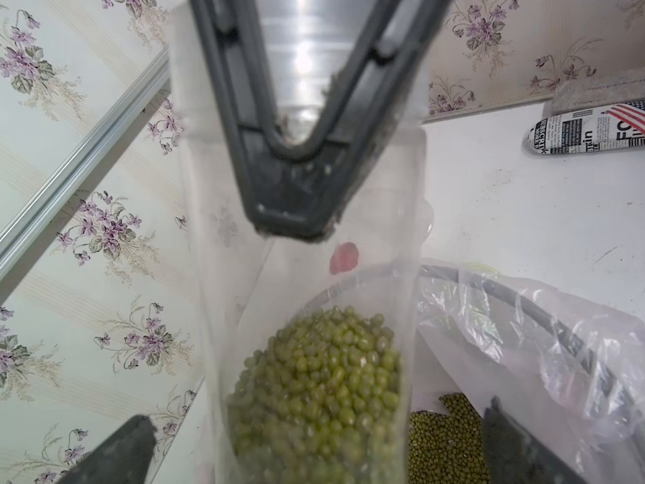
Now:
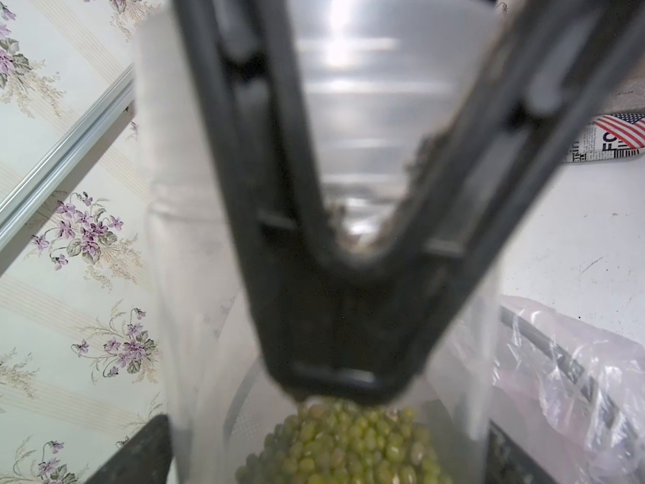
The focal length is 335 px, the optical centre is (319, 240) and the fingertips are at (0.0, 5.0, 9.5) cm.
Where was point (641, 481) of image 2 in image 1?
[638, 446]
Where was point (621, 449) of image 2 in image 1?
[618, 415]
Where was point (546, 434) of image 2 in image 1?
[549, 409]
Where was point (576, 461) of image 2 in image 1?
[577, 432]
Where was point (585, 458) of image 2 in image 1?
[584, 428]
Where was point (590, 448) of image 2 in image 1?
[588, 416]
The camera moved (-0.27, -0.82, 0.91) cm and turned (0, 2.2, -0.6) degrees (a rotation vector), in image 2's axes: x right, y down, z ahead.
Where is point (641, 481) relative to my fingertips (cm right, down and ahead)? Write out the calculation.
Match in image 1: (638, 446)
Lens distortion: small
With the camera's turn undone = (638, 446) rotated by (0, -2.2, 0.6) degrees = (612, 442)
Parallax in y = 442 - 481 = -39 px
Pixels from centre = 442 - 240 = 202 px
Depth = (focal length × move down - pixels from centre × move ahead) / parallax = (335 × (-0.82) - 202 × 0.91) / (-39) = (-274.7 - 183.82) / (-39) = -458.52 / (-39) = 11.8 cm
Right of the camera ≈ 11.4 cm
Down from the camera ≈ 8.0 cm
From the fingertips = (right, down, depth) - fingertips = (11.4, 8.0, 11.8) - (0.0, 5.0, 9.5) = (11.4, 3.0, 2.3) cm
Between the fingers? no
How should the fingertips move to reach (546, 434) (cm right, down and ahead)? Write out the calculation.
Match in image 1: (549, 409)
Lens distortion: small
With the camera's turn undone = (549, 409) rotated by (0, -2.2, 0.6) degrees = (529, 407)
Parallax in y = 407 - 434 = -27 px
Pixels from centre = 407 - 240 = 167 px
Depth = (focal length × move down - pixels from centre × move ahead) / parallax = (335 × (-0.82) - 167 × 0.91) / (-27) = (-274.7 - 151.97) / (-27) = -426.67 / (-27) = 15.8 cm
Right of the camera ≈ 10.7 cm
Down from the camera ≈ 8.6 cm
From the fingertips = (right, down, depth) - fingertips = (10.7, 8.6, 15.8) - (0.0, 5.0, 9.5) = (10.7, 3.6, 6.3) cm
Between the fingers? no
